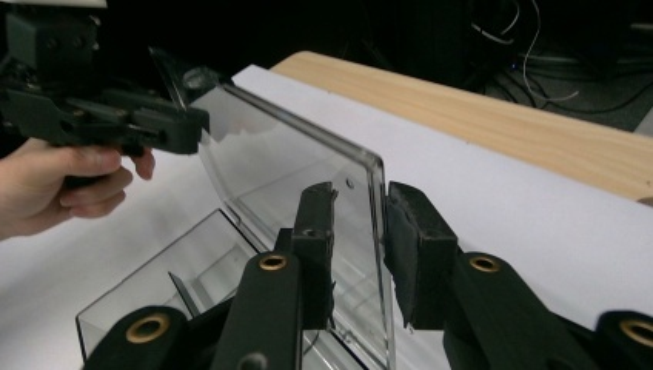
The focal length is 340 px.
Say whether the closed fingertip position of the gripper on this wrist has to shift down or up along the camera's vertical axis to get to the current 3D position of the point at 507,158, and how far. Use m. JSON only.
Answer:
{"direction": "up", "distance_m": 0.032}

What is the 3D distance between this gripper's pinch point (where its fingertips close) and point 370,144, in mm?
241

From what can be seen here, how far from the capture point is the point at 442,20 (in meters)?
1.192

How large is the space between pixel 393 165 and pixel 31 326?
1.181 feet

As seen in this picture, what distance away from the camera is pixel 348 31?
1.371m

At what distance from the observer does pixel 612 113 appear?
1.130 meters

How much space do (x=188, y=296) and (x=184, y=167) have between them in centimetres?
19.5

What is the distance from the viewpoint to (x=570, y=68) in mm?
1314

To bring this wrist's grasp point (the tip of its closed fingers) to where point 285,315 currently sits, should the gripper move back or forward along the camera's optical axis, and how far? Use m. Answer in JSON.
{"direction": "back", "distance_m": 0.057}

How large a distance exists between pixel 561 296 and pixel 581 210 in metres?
0.071

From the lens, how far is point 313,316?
7.9cm

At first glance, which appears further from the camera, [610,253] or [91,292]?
[91,292]

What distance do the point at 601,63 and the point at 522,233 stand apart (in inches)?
54.23

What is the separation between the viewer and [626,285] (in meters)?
0.196

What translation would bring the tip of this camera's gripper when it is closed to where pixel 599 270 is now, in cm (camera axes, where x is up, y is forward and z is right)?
(-4.4, 9.3, 16.1)

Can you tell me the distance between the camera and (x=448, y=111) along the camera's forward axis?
1.241ft

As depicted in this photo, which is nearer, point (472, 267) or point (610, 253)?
point (472, 267)

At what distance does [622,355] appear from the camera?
0.053m

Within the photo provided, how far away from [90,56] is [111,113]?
0.075 metres

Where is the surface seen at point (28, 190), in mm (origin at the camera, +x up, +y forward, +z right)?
(-3, 221, -198)

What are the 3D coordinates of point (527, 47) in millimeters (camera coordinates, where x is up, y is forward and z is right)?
(578, 1378, 841)

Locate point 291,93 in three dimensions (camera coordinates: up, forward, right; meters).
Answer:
(0.128, 0.461, -0.046)

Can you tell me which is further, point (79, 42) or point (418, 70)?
point (418, 70)

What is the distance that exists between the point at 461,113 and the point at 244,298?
0.367m

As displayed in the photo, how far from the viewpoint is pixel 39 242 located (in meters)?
0.383

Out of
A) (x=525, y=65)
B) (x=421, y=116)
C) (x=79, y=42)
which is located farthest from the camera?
(x=525, y=65)

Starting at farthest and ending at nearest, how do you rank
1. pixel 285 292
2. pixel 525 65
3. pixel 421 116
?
1. pixel 525 65
2. pixel 421 116
3. pixel 285 292
